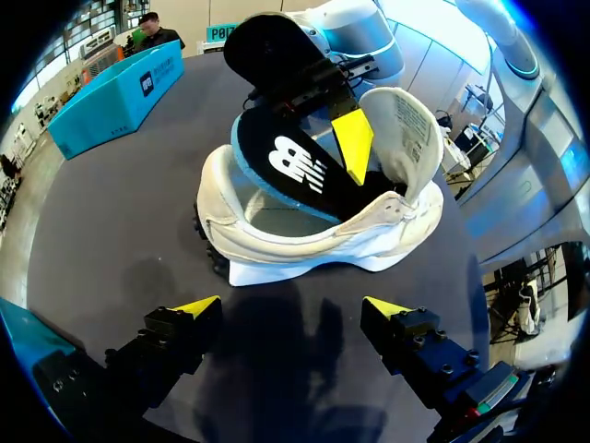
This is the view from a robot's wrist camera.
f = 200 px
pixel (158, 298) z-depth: 6.3 inches.
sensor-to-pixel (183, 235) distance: 7.7 inches.
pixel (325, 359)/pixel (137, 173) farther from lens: Pixel (137, 173).
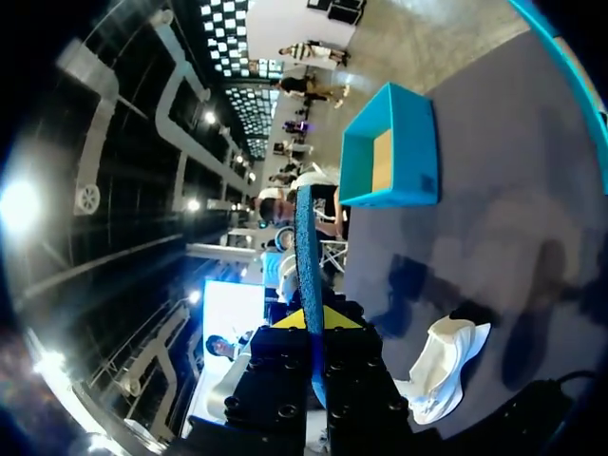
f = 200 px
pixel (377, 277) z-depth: 26.6 inches.
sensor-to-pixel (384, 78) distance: 79.8 inches.
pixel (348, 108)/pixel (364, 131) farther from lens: Pixel (348, 108).
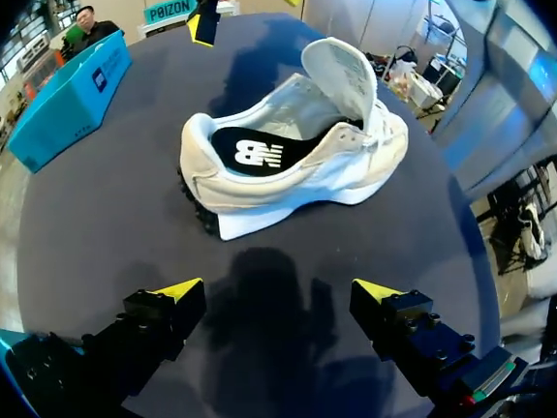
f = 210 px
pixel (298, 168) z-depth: 5.8 inches.
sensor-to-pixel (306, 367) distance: 6.4 inches.
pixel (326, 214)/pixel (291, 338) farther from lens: Pixel (326, 214).
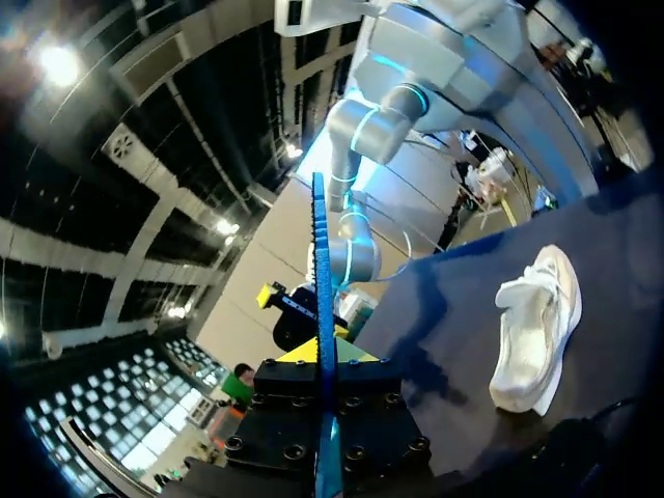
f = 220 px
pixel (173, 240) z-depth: 197.1 inches.
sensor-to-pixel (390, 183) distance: 95.6 inches.
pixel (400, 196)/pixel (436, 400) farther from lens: Pixel (400, 196).
